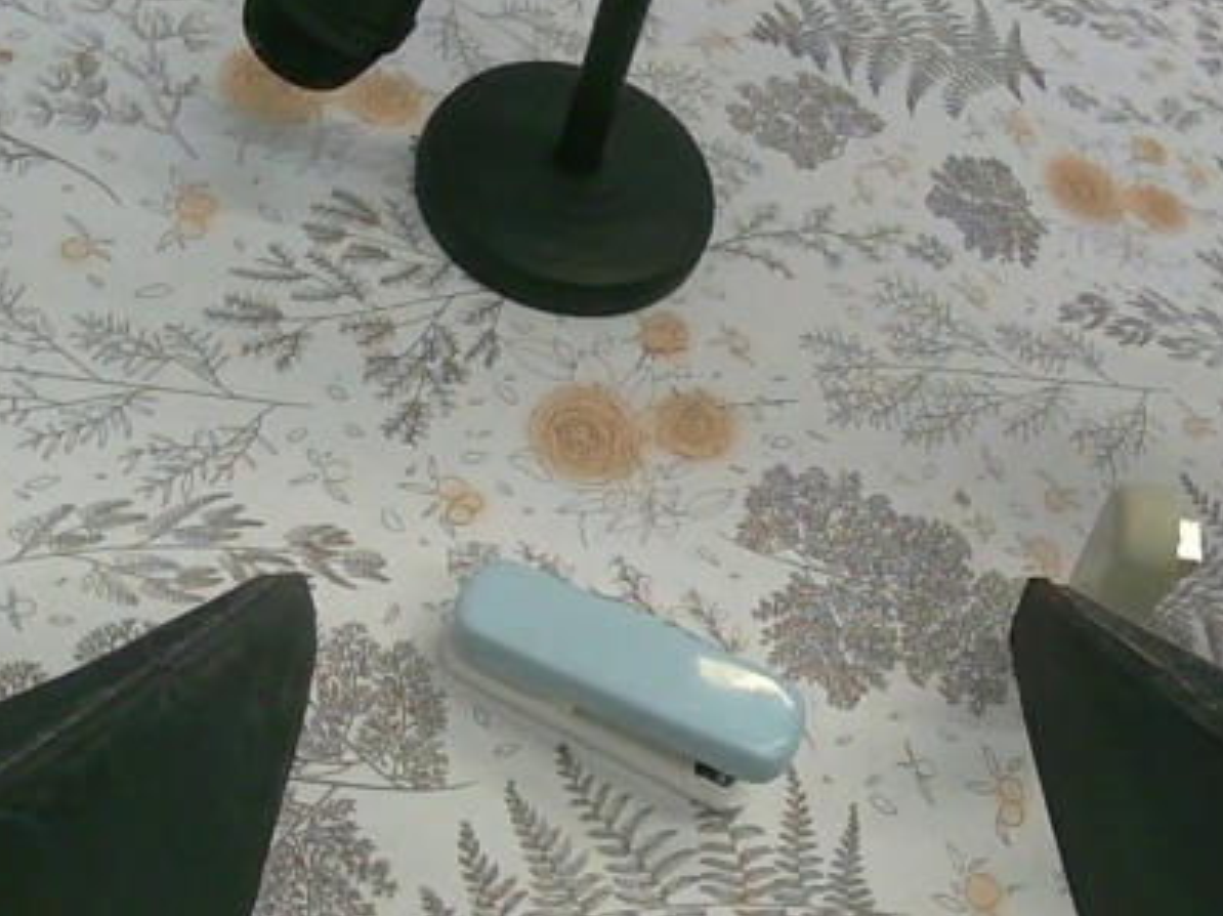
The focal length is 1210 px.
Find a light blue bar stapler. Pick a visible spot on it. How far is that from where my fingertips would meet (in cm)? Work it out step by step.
Where the fingertips would meet: pixel (665, 612), depth ≈ 14.9 cm
Light blue bar stapler: pixel (643, 693), depth ≈ 33.2 cm
Ahead = object depth − fingertip depth = 33.2 − 14.9 = 18.3 cm
Right of the fingertips ≈ -0.8 cm
Down from the fingertips ≈ 4.4 cm
Straight-line distance = √(ahead² + right² + down²) = √(18.3² + (-0.8)² + 4.4²) = 18.8 cm
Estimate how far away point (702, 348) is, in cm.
45.1
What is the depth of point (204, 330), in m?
0.395
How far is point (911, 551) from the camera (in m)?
0.435
